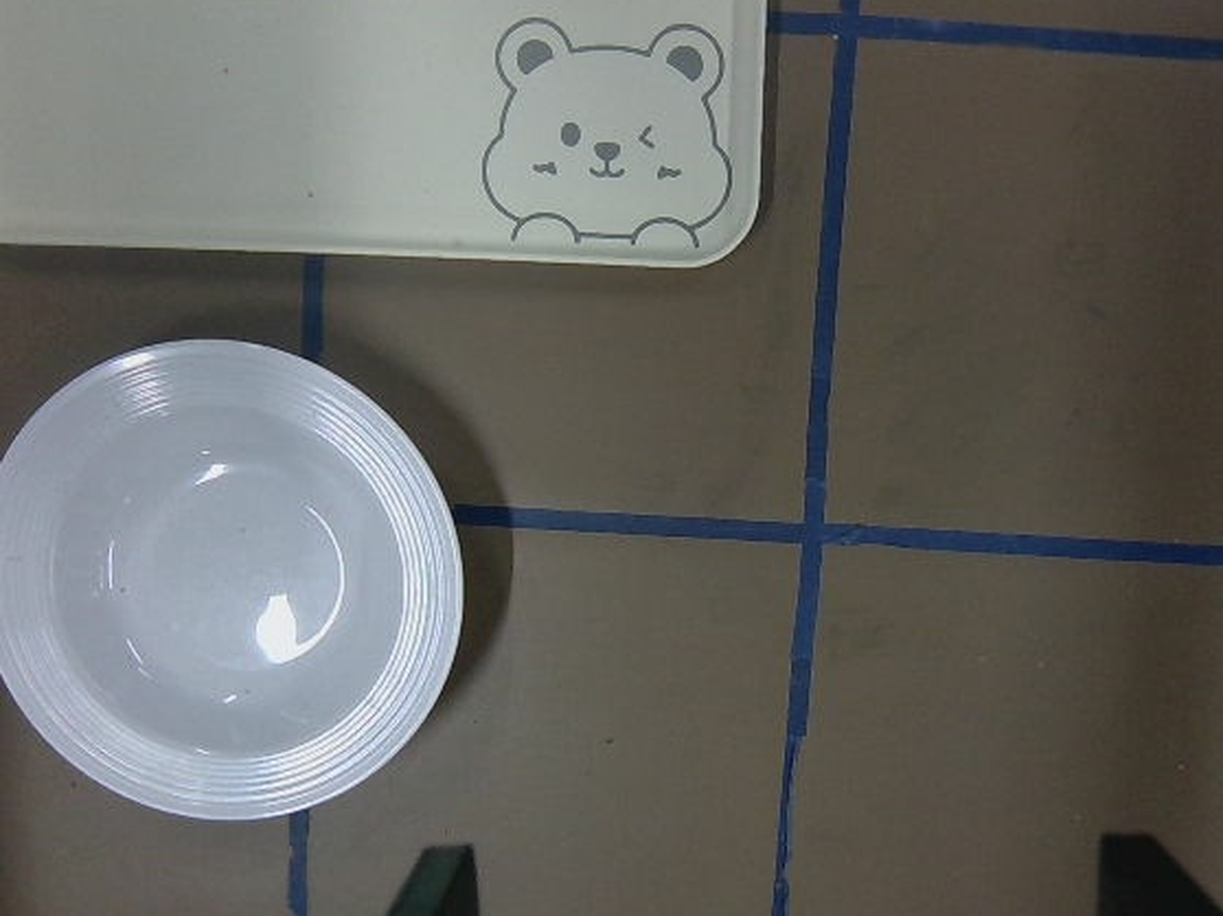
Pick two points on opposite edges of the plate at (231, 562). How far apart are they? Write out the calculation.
True size ~ 22.3 cm
Opposite edges: (231, 342), (231, 818)
Apparent size = 818 - 342 = 476 px
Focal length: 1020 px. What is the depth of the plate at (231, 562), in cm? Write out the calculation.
Depth = focal length * true size / apparent size = 1020 * 22.3 / 476 = 47.8 cm
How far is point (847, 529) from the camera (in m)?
0.498
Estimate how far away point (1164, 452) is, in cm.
49.6
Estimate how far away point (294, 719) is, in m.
0.489
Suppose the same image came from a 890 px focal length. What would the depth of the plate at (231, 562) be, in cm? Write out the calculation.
Depth = focal length * true size / apparent size = 890 * 22.3 / 476 = 41.7 cm
